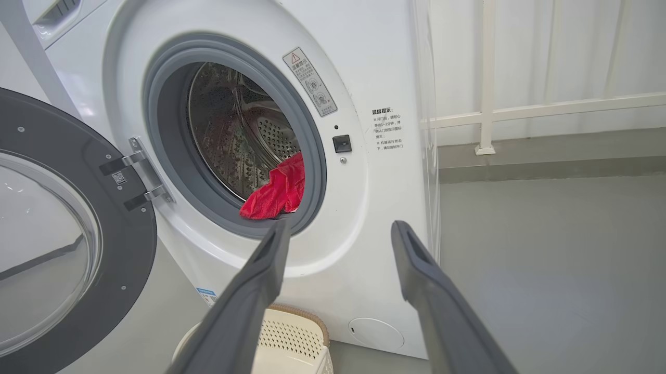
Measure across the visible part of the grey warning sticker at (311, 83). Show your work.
Physical size ≈ 8.0 cm
Edges: (290, 51), (331, 113)
Size in pixels = √((331 - 290)² + (113 - 51)²) = 74 px
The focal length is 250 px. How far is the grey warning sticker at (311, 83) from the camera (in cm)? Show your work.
Depth = focal length · physical size / size in pixels = 250 · 8.0 / 74 = 27.0 cm
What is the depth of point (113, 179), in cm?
41.5
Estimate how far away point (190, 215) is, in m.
0.502
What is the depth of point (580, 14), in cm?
70.1
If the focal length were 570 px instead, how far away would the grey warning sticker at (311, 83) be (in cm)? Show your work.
Depth = focal length · physical size / size in pixels = 570 · 8.0 / 74 = 61.6 cm
